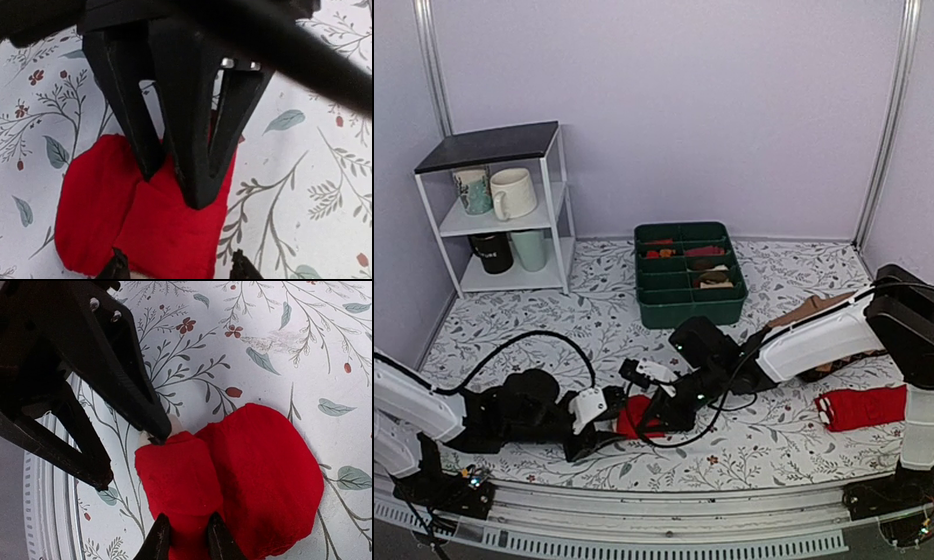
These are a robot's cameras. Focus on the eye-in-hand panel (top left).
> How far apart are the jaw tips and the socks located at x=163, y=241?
14 millimeters.
